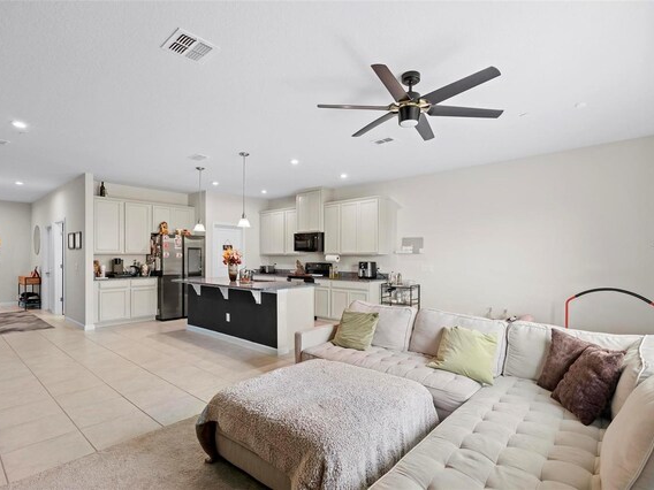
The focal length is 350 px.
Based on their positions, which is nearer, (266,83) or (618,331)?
(266,83)

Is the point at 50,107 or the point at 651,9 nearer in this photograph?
the point at 651,9

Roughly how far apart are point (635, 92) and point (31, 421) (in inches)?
229

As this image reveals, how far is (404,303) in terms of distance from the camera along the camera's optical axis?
21.0 feet

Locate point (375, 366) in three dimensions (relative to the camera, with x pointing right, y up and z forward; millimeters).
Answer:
(420, -1040, 2998)

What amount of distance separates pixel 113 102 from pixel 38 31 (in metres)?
1.02

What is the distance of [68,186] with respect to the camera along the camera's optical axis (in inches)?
267

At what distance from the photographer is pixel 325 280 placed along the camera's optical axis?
23.2ft

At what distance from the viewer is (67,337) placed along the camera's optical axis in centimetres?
559

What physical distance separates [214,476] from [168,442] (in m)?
0.58

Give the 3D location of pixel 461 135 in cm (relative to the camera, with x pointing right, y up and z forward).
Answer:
(160, 131, 418)

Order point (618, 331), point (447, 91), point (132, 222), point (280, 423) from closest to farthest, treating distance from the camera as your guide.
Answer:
point (280, 423)
point (447, 91)
point (618, 331)
point (132, 222)

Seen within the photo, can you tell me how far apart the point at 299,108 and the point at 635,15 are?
2.45 metres

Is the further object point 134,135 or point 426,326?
point 134,135

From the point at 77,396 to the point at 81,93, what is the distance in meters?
2.79

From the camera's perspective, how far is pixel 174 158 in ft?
16.6

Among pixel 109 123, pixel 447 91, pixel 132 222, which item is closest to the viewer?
pixel 447 91

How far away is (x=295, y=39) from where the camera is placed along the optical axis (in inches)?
90.4

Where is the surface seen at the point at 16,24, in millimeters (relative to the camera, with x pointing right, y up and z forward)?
(-1901, 1352, 2124)

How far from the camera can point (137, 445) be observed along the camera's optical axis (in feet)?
8.10

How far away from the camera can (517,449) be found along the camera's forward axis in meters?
1.72

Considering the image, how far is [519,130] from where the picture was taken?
158 inches

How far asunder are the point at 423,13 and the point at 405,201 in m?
4.56
